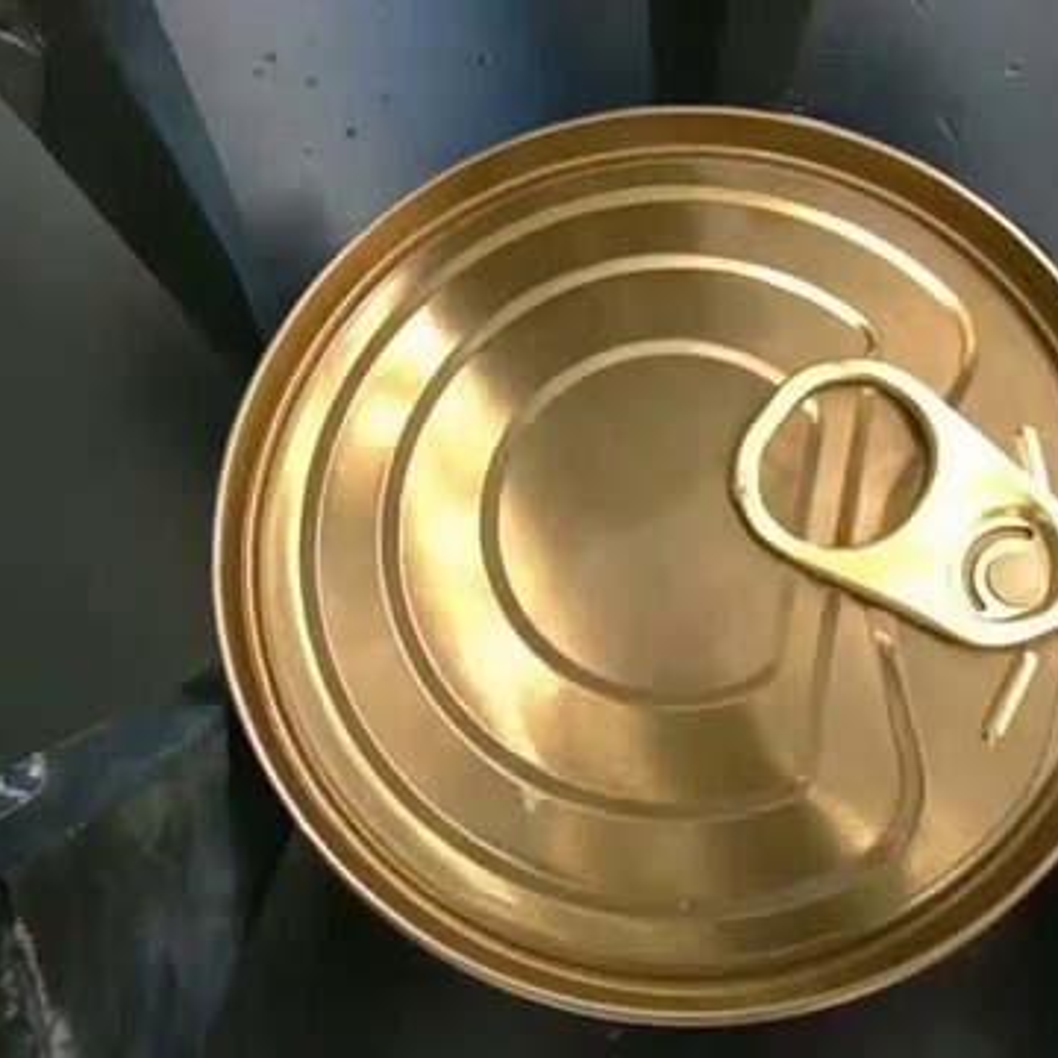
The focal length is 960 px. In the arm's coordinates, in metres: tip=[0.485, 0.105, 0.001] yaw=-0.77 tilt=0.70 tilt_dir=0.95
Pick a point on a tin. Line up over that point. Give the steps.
Tin: at (695, 527)
Spot straight below the gripper: (694, 688)
Gap right in the image ≈ 0.002 m
Gap up in the image ≈ 0.010 m
Image right, in the arm's axes = (cos(yaw), sin(yaw)) = (cos(-0.77), sin(-0.77)) = (0.718, -0.696)
Image up, in the arm's axes = (-sin(yaw), cos(yaw)) = (0.696, 0.718)
Move = gap right × image right + gap up × image up = 0.002 × (0.718, -0.696) + 0.010 × (0.696, 0.718) = (0.008, 0.006) m
Goal = tip + move = (0.485, 0.105) + (0.008, 0.006) = (0.493, 0.111) m
Distance to move = √(0.008² + 0.006²) = 0.010 m
Lined up before the move (within 0.02 m)? 0.010 < 0.02, so yes
